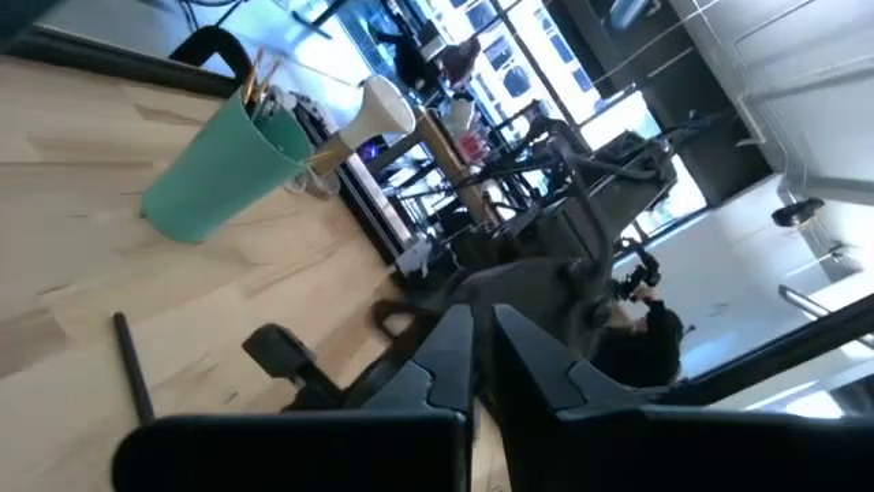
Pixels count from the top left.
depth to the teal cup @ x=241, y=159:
13 inches.
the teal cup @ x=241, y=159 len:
6 inches.
